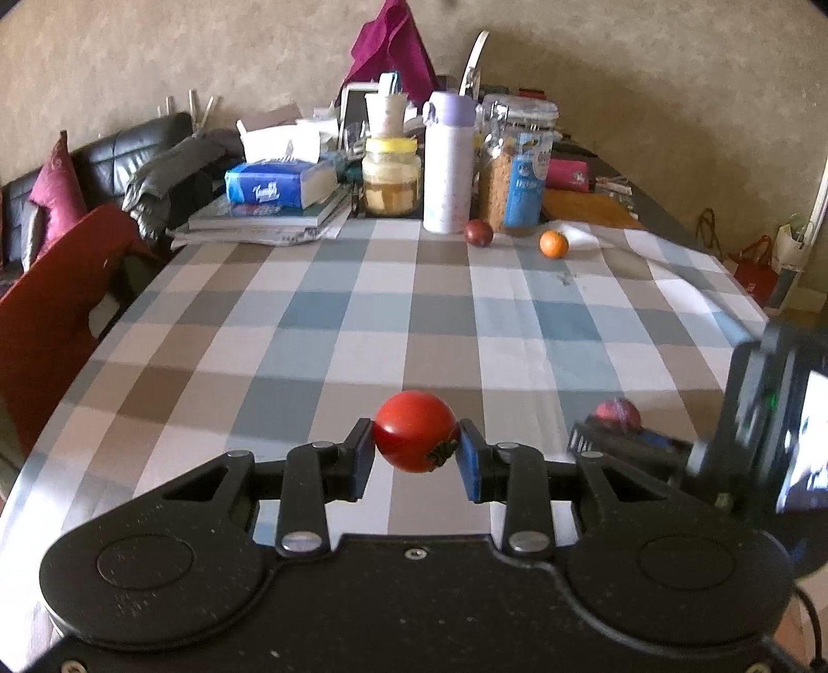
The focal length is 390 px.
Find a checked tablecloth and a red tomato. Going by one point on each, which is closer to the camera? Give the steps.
Checked tablecloth: pixel (414, 321), depth ≈ 37.0 cm
Red tomato: pixel (414, 438), depth ≈ 13.0 cm
Compare the depths: 13.0 < 37.0
Closer to the camera: red tomato
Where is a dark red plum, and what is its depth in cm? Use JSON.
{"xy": [477, 232], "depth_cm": 47.0}
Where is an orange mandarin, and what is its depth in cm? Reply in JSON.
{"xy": [554, 244], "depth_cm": 46.2}
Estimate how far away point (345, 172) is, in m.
0.65
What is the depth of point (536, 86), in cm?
126.2
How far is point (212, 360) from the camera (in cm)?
32.3
